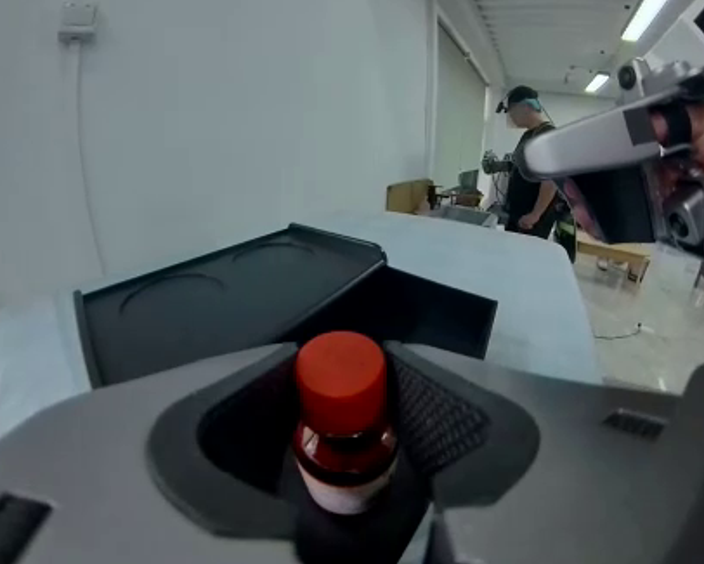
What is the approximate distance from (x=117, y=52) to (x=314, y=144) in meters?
0.691

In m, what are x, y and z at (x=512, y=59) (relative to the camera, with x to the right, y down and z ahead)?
(2.702, -3.375, 2.880)

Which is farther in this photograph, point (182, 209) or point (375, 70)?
point (375, 70)

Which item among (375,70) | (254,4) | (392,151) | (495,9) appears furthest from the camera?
(495,9)

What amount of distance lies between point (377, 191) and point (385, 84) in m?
0.579

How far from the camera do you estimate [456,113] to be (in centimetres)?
253.5

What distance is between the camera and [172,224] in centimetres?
58.1

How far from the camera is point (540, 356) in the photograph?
0.235 meters

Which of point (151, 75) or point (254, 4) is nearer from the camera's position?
point (151, 75)

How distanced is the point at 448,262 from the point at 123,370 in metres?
0.428

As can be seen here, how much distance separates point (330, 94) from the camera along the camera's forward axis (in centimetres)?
83.4

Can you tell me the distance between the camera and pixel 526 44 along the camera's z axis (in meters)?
2.292

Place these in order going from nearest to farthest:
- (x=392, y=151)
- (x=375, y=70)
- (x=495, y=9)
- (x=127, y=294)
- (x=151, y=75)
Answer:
(x=127, y=294)
(x=151, y=75)
(x=375, y=70)
(x=392, y=151)
(x=495, y=9)

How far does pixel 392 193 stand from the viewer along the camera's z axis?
4.832 ft

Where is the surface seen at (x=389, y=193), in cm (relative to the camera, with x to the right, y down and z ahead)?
(22.2, -50.4, 144.2)

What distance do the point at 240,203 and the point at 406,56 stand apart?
1.342m

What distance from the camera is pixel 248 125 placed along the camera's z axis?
639mm

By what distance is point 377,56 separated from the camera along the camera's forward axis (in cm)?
96.3

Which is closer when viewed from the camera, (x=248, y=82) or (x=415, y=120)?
(x=248, y=82)

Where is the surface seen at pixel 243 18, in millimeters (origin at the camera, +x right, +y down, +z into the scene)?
(-305, -728, 462)

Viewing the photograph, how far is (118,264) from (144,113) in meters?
0.370

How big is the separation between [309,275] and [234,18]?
2.594 ft

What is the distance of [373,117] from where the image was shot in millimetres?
1100
